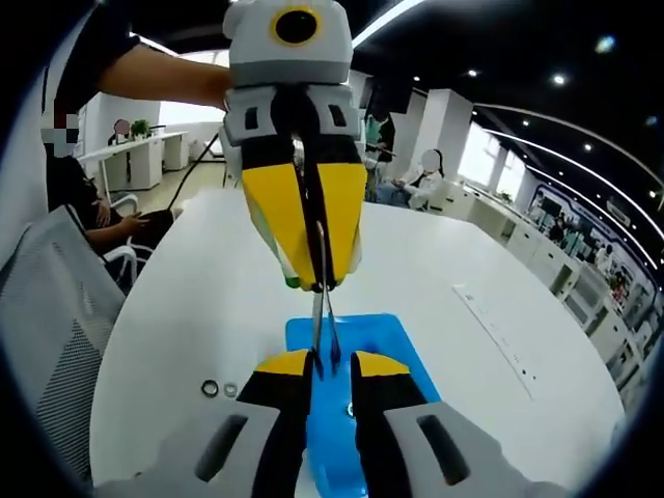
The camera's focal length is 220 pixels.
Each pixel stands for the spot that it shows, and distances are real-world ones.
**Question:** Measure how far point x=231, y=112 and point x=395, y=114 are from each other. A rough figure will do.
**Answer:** About 184 inches apart.

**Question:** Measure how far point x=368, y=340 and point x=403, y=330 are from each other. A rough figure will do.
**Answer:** About 2 inches apart.

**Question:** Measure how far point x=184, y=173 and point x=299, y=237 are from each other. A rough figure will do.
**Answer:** About 159 inches apart.

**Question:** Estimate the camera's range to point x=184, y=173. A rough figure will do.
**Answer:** It's about 115 inches away.

